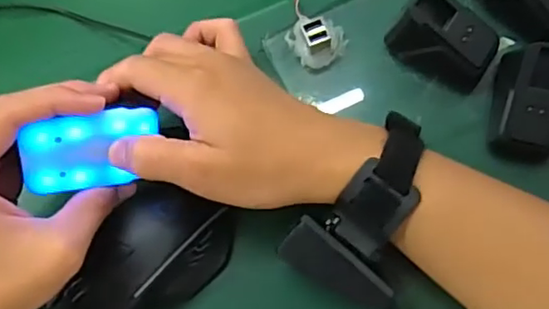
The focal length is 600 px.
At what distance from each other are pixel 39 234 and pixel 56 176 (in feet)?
0.11

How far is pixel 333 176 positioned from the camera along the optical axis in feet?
1.02

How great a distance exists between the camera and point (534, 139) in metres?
0.35

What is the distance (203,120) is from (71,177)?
0.261ft

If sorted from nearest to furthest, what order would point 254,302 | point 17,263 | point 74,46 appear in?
point 17,263, point 254,302, point 74,46

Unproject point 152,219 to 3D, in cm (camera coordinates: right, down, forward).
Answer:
(-7.0, 3.8, 35.3)

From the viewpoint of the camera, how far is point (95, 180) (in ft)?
1.09

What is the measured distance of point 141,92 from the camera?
1.087 ft

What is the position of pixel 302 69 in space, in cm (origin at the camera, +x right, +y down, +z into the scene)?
(2.0, -5.7, 40.3)

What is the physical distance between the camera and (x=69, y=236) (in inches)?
12.31

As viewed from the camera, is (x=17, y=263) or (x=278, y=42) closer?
(x=17, y=263)

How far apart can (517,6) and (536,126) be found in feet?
0.28

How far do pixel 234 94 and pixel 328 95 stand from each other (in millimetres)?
105

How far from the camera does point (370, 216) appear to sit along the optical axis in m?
0.31

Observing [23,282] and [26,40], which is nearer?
[23,282]

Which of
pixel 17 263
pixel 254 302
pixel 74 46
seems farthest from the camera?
pixel 74 46

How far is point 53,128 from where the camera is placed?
0.31m

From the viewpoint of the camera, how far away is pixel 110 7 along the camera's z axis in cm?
44.8

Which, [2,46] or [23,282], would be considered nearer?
[23,282]

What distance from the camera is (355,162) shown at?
31.1 cm

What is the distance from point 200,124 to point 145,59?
0.05 meters

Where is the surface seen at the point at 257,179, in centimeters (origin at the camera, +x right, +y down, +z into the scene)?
(-0.8, 1.3, 30.8)
